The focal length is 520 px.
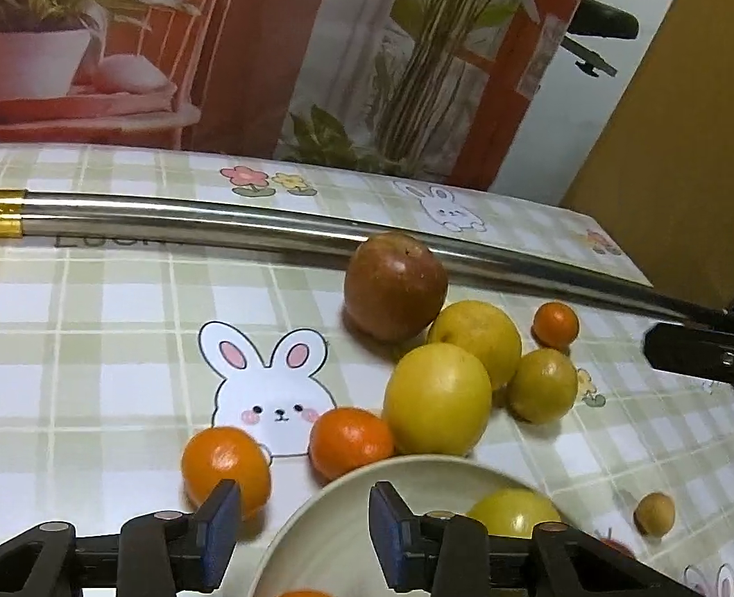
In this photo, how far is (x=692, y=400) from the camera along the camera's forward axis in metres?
0.431

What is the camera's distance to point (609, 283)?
0.478 m

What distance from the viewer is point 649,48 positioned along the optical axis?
58.0 cm

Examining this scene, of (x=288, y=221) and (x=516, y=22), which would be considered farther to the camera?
(x=516, y=22)

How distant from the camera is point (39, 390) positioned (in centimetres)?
20.2

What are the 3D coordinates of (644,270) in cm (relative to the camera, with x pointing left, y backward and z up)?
(-41.1, -68.5, 5.3)

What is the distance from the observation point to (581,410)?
34.7 centimetres

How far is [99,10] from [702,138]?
75.2cm

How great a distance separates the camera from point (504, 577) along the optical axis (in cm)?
9.1

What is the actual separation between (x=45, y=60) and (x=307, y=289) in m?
0.422

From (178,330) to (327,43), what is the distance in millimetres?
474

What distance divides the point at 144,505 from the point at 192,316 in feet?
0.386

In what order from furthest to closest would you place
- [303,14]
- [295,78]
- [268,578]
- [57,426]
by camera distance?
[295,78], [303,14], [57,426], [268,578]

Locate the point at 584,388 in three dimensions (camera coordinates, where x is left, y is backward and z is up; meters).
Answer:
(-0.169, -0.370, -0.064)

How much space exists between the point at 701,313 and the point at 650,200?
6.91 inches

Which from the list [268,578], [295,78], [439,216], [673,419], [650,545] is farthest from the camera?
[295,78]

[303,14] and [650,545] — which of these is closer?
[650,545]

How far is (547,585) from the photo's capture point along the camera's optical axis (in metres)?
0.072

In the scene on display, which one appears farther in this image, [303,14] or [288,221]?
[303,14]

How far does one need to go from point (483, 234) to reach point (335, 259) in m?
0.198

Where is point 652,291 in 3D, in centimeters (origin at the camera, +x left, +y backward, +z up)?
(-32.3, -52.1, 1.7)

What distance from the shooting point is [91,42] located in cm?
46.3

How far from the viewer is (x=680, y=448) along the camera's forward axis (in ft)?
1.201
